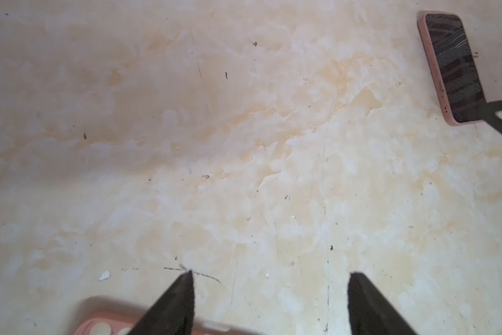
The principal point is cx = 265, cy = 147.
Compute the offset of the phone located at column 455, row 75 from the fingertips (where they meet when closed) in the camera frame, x right, y down, z forward, in m. (0.244, -0.139, 0.235)
